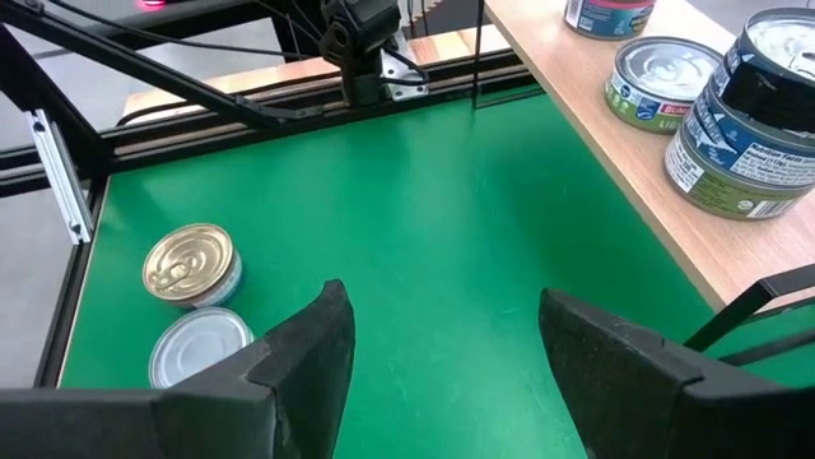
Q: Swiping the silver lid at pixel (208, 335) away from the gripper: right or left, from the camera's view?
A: Left
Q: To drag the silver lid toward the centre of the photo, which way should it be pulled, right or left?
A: Right
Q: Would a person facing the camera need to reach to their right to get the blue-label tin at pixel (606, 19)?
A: No
